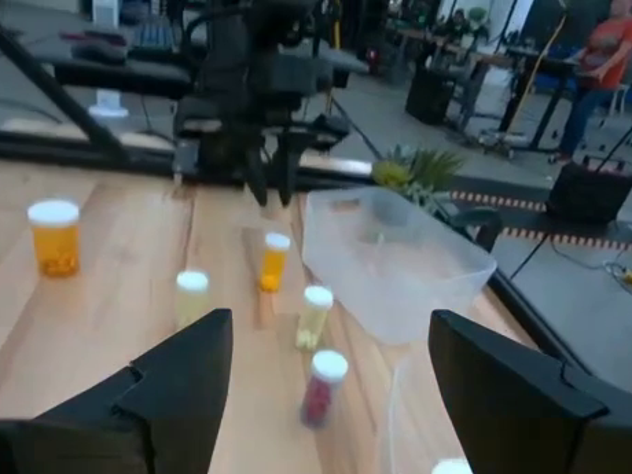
Operator: Forward distance along the tool axis, fingertips to the orange medicine bottle seen at column 278, row 242 in inches?
Robot: approximately 13.4 inches
Operator: Would the gripper still be short of the white cap seen at column 52, row 213 after advancing 6 inches in the direction it points? Reply YES or NO.
Robot: YES
Operator: gap between jaw tips and the slim bottle seen at column 318, row 294 in inches?
Robot: approximately 11.2 inches
